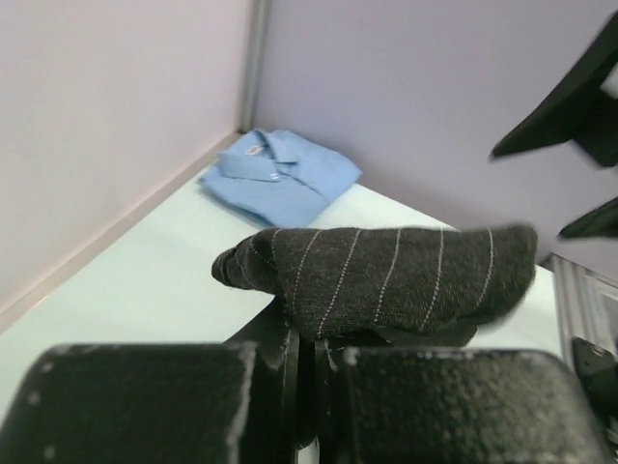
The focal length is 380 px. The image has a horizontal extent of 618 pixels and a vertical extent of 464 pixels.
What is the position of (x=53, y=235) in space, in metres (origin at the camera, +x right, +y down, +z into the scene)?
(-0.330, 0.003, 0.473)

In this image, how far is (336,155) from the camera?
31.29 inches

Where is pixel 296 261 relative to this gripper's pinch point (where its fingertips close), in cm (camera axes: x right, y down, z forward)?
(-0.2, -1.0, -5.3)

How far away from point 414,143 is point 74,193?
592mm

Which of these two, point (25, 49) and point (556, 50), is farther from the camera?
point (556, 50)

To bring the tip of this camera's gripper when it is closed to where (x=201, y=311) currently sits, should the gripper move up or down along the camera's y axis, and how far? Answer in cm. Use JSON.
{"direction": "down", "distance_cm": 8.8}

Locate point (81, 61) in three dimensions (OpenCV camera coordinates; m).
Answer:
(-0.251, -0.187, 0.404)

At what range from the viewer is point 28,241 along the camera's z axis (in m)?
0.440

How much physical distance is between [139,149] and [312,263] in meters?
0.551

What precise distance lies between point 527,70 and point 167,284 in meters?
0.651

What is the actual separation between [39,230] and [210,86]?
37.6 centimetres

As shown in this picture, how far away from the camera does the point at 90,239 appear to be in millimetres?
540

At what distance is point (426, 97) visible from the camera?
0.684 meters

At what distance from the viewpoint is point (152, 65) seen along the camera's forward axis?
508 mm

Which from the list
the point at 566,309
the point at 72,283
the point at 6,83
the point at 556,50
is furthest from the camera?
the point at 566,309

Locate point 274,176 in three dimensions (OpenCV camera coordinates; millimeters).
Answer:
(-69, -106, 701)

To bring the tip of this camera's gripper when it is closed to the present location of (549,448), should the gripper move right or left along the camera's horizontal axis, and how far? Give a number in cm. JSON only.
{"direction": "right", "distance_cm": 2.0}

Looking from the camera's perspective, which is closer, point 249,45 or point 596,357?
point 596,357

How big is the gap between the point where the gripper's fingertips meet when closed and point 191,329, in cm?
38.2

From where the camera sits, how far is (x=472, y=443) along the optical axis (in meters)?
0.028

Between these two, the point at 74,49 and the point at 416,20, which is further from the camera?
the point at 416,20

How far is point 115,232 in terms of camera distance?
1.846 ft

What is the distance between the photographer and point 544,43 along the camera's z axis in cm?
57.0

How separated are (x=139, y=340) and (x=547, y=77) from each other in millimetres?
720

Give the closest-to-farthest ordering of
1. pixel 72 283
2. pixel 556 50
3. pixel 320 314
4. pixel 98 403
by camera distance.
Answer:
pixel 98 403 → pixel 320 314 → pixel 72 283 → pixel 556 50

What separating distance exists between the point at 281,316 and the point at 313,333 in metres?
0.013

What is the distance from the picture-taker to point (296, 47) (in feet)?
2.345
